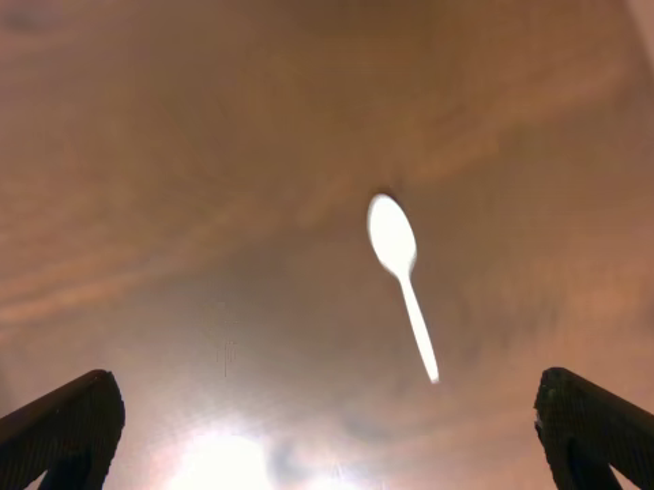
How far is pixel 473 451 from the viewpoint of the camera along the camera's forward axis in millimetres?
420

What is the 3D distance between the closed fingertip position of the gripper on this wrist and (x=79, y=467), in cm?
4.8

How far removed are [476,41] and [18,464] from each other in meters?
0.464

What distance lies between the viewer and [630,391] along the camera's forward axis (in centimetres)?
43.5

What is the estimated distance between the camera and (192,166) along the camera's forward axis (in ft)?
1.303

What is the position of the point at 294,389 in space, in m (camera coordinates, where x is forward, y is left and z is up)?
(0.405, 0.029, -0.133)

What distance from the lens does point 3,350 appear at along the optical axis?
381mm

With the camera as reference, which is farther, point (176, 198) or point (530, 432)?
point (530, 432)

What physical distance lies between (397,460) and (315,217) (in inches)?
9.44

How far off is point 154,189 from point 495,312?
336mm

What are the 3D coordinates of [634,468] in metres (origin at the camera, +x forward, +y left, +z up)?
(0.067, -0.047, -0.034)

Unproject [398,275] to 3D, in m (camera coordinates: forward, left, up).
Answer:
(0.414, -0.066, -0.028)

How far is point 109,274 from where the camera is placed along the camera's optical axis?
390mm

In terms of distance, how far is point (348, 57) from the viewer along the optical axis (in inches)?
16.16

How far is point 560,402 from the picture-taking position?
0.284ft

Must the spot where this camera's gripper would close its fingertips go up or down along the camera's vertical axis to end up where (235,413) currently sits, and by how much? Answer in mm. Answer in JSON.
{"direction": "down", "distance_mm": 118}

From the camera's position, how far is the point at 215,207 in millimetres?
399

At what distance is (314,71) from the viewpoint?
0.408m

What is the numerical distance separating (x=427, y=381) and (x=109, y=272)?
307mm

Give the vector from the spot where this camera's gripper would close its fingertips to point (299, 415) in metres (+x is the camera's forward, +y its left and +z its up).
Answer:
(0.310, 0.024, -0.122)

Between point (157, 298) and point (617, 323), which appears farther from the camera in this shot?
point (617, 323)

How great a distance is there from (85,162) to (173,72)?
4.45 inches

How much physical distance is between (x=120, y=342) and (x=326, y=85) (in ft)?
0.981

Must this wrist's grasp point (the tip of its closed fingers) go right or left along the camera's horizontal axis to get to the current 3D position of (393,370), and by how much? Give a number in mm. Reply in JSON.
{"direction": "right", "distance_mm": 63}

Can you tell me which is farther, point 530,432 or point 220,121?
point 530,432
